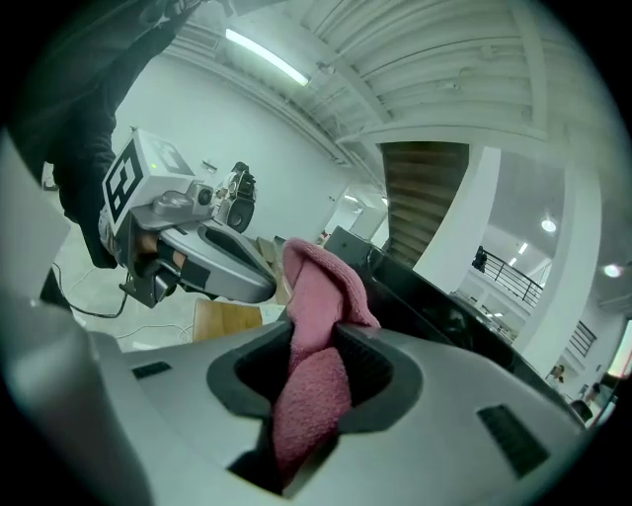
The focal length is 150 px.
### Which one is farther, camera-wise: the spot at pixel column 304, row 312 or the spot at pixel column 255, row 233?
the spot at pixel column 255, row 233

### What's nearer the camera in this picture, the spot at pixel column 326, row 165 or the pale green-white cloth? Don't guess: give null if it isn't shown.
null

### Locate the cloth and estimate the distance from the camera (m). Don't guess: give null if it isn't shown.
column 316, row 326, 0.10 metres

### What's the range from the camera to the spot at pixel column 239, row 136?
2.14 metres

